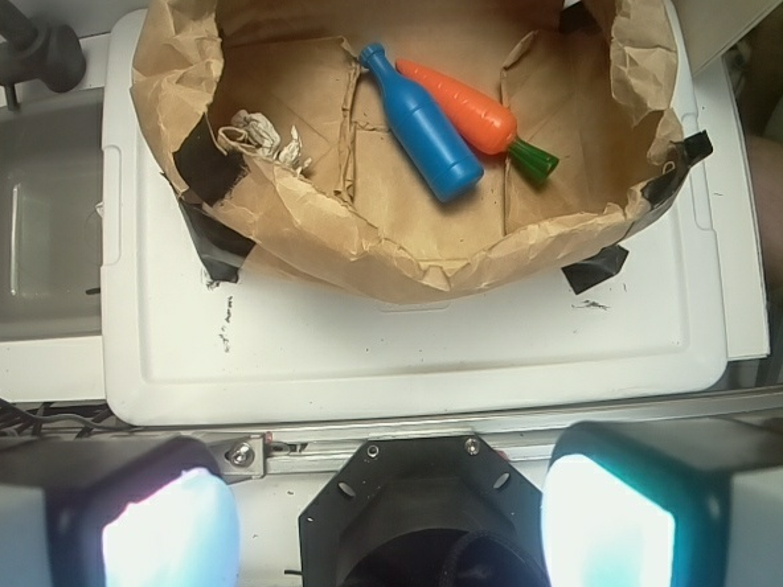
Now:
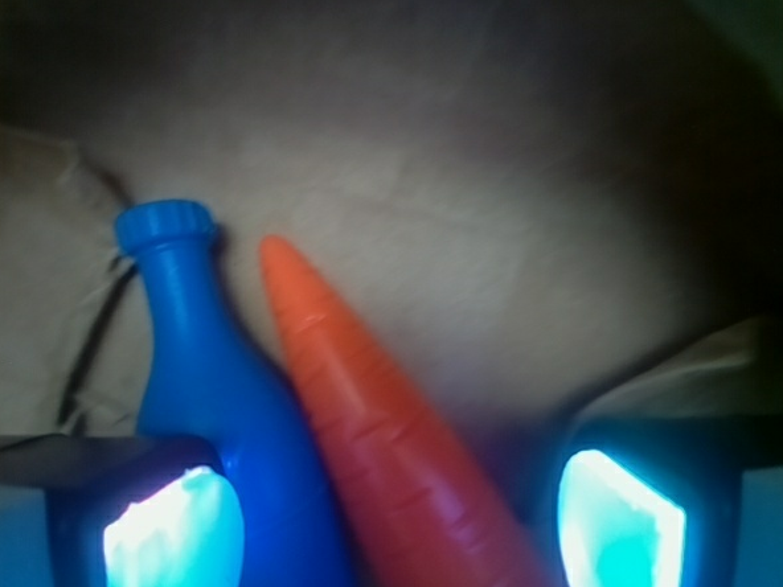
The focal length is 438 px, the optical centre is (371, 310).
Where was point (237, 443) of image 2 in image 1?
[412, 88]
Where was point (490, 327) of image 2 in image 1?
[471, 63]
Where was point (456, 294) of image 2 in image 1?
[457, 57]
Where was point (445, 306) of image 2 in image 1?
[455, 61]
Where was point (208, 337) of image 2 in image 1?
[394, 71]
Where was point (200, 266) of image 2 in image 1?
[384, 59]
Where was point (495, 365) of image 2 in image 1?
[477, 73]
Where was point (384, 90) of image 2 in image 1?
[417, 6]
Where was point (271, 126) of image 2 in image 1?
[387, 26]
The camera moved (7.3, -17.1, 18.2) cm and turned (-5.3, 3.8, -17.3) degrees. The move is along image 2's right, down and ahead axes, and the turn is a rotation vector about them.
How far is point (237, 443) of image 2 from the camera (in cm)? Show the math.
Same point in image 1: (412, 88)
Lens distortion: small
With the camera's turn undone = (412, 88) rotated by (5.3, -3.8, 17.3) degrees = (458, 57)
Parallax in y = 57 - 443 = -386 px
Pixels from centre = 57 - 310 = -253 px
Depth = (focal length · move down - pixels from centre · move ahead) / parallax = (438 · (-17.1) - (-253) · 18.2) / (-386) = (-7489.8 - (-4604.6)) / (-386) = -2885.2 / (-386) = 7.5 cm
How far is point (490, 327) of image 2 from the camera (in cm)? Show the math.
Same point in image 1: (471, 63)
Lens distortion: small
With the camera's turn undone = (471, 63) rotated by (5.3, -3.8, 17.3) degrees = (523, 52)
Parallax in y = 52 - 327 = -275 px
Pixels from centre = 52 - 310 = -258 px
Depth = (focal length · move down - pixels from centre · move ahead) / parallax = (438 · (-17.1) - (-258) · 18.2) / (-275) = (-7489.8 - (-4695.6)) / (-275) = -2794.2 / (-275) = 10.2 cm
